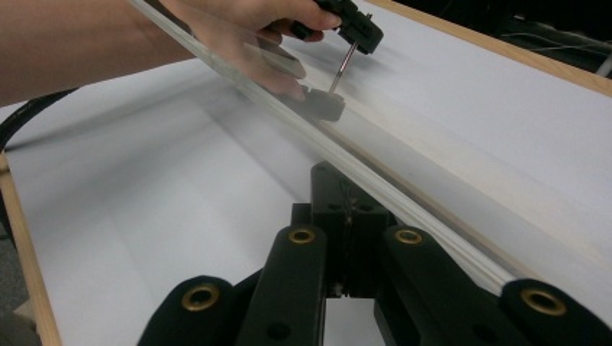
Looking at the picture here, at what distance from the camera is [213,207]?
24.0 centimetres

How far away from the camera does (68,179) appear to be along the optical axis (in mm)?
260

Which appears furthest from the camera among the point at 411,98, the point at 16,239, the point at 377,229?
the point at 411,98

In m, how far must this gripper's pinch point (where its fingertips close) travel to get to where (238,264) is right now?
0.124

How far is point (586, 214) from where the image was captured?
23.2cm

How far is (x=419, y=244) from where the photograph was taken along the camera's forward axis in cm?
7.0

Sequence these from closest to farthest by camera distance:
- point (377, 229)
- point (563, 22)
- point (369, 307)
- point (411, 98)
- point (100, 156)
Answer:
point (377, 229) < point (369, 307) < point (100, 156) < point (411, 98) < point (563, 22)

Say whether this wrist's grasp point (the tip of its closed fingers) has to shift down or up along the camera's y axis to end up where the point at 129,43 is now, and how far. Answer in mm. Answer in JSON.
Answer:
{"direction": "up", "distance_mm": 100}

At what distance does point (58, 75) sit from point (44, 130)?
12.3 centimetres

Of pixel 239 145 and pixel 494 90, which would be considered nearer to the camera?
pixel 239 145

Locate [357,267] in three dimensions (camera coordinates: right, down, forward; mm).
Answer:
(14, 25, 82)

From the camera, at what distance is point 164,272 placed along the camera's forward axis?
8.08 inches

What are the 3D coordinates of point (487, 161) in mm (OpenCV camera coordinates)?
(157, -10, 269)

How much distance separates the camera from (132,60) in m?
0.235

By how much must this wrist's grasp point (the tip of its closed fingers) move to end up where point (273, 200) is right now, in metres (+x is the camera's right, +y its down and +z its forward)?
(-0.034, 0.015, 0.132)

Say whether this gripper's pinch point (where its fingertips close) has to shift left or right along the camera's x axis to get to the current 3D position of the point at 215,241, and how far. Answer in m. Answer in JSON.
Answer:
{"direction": "left", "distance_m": 0.072}

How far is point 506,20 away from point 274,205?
1.971 m

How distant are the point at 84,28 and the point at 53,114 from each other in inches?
6.29

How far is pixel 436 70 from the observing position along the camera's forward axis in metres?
0.368

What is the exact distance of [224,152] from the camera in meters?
0.280

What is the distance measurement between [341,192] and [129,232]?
0.196m

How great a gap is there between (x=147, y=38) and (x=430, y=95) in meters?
0.271

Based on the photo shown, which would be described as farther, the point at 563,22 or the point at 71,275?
the point at 563,22

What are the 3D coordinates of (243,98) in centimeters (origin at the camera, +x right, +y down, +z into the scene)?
(-6.6, -7.8, 33.3)

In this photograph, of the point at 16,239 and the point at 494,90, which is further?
the point at 494,90

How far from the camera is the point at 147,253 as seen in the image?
8.47 inches

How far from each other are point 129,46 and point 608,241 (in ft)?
1.206
